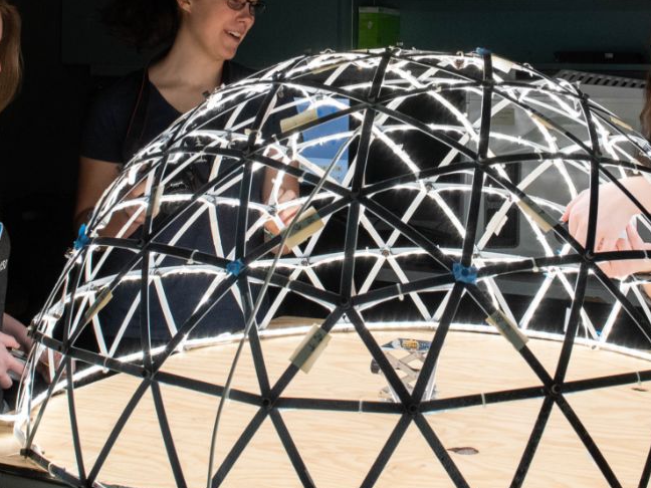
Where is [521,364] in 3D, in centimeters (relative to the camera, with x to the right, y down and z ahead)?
(28, 17, 154)

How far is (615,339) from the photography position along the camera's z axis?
337 centimetres

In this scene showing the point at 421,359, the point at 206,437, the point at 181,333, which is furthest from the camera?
the point at 421,359

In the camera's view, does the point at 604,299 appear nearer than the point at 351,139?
No

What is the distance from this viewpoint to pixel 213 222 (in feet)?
5.25

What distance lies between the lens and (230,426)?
1234 millimetres

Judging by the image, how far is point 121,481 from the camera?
3.40ft

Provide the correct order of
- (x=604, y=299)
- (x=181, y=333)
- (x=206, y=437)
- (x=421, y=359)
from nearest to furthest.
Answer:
(x=181, y=333)
(x=206, y=437)
(x=421, y=359)
(x=604, y=299)

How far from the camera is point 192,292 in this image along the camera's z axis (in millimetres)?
2196

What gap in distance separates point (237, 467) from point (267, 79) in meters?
0.39

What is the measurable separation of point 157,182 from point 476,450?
0.44 meters

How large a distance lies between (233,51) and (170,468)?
1449 mm

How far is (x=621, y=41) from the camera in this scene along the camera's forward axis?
4241 millimetres

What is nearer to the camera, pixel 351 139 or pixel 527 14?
pixel 351 139

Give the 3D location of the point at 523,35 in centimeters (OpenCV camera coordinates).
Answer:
(81, -85, 444)

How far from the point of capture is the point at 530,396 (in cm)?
90

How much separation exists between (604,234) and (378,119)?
1210 millimetres

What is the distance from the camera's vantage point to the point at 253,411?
1324mm

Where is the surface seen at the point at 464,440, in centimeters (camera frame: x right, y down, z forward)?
(15, 22, 120)

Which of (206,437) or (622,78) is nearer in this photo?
(206,437)

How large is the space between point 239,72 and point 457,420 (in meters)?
1.40

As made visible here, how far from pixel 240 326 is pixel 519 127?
5.52 ft

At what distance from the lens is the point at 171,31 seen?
8.05ft
